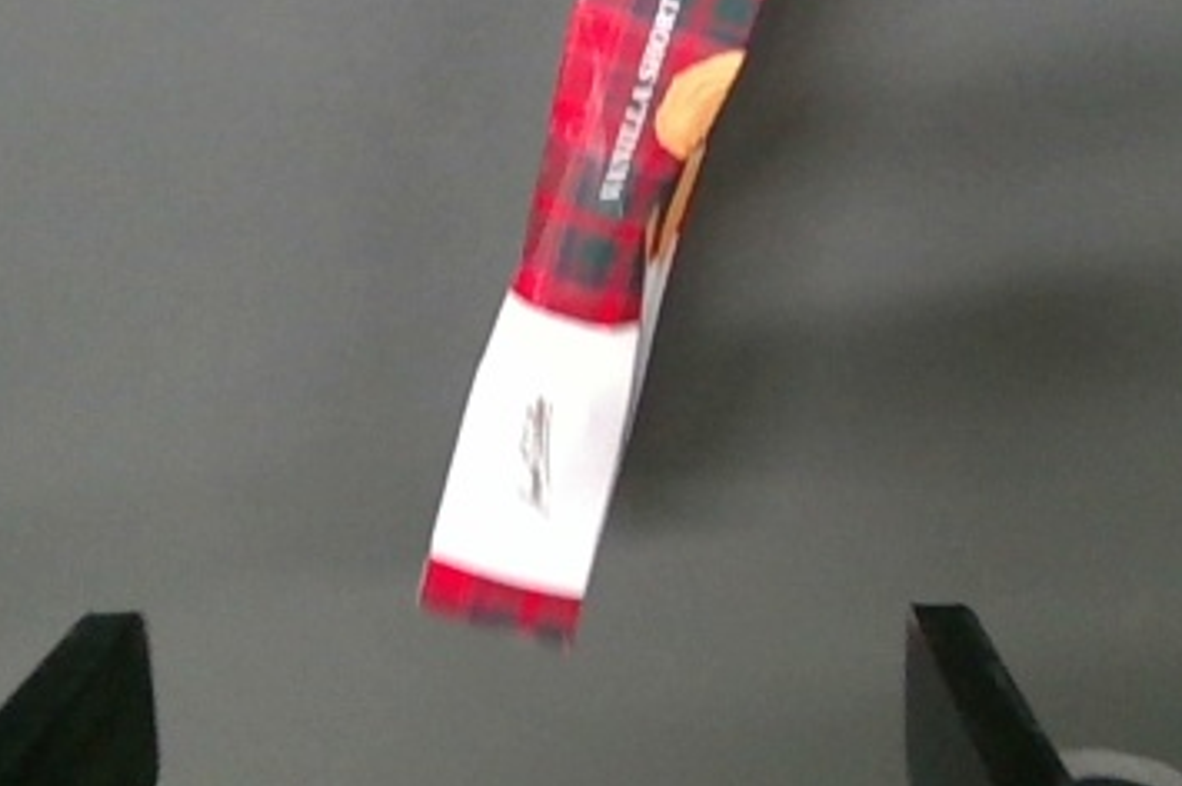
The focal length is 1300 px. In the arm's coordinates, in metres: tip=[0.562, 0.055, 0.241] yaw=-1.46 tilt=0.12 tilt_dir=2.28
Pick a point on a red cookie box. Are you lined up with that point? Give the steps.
Red cookie box: at (630, 188)
Going straight down, the gripper lands at: (618, 287)
Gap right in the image ~ 0.004 m
Gap up in the image ~ 0.025 m
Image right, in the arm's axes = (cos(yaw), sin(yaw)) = (cos(-1.46), sin(-1.46)) = (0.111, -0.994)
Image up, in the arm's axes = (-sin(yaw), cos(yaw)) = (0.994, 0.111)
Move = gap right * image right + gap up * image up = 0.004 * (0.111, -0.994) + 0.025 * (0.994, 0.111) = (0.025, -0.001) m
Target = tip + move = (0.562, 0.055) + (0.025, -0.001) = (0.587, 0.054) m
Distance to move = sqrt(0.025**2 + (-0.001)**2) = 0.025 m
Lined up (within 0.02 m)? 0.025 >= 0.02, so no
